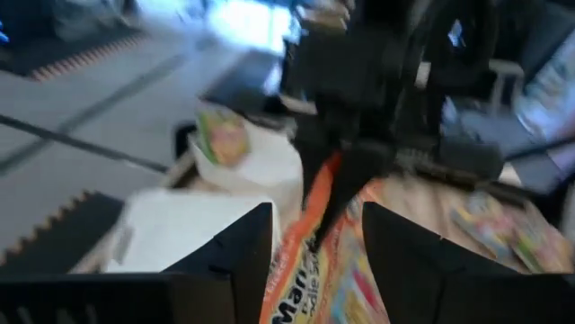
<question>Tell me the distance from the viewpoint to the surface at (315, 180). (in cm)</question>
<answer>It's roughly 20.2 centimeters from the lens.</answer>
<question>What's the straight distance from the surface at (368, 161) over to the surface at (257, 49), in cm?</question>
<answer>roughly 364.0 centimeters</answer>
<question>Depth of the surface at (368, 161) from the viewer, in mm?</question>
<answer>Roughly 189 millimeters.</answer>
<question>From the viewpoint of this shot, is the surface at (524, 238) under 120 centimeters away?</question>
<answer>yes</answer>
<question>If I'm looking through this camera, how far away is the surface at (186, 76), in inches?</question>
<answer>103.4 inches, roughly.</answer>
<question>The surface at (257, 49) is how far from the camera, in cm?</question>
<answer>Somewhere near 351.6 centimeters.</answer>
